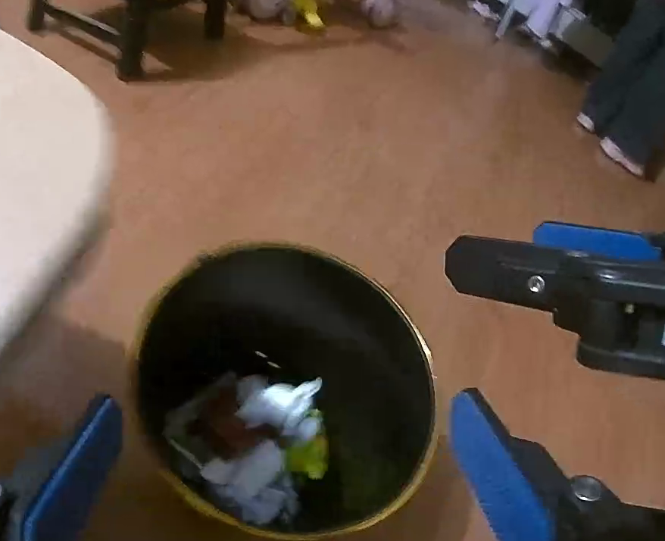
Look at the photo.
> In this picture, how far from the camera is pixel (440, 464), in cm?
Its depth is about 61.9 centimeters.
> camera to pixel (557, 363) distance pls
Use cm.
About 82.5 centimeters.
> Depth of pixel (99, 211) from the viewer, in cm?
Roughly 13.4 centimeters.
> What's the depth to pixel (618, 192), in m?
Maybe 1.495 meters.
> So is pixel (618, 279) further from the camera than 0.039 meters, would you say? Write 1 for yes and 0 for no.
1
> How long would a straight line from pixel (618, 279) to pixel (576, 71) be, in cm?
Around 310.7 centimeters.
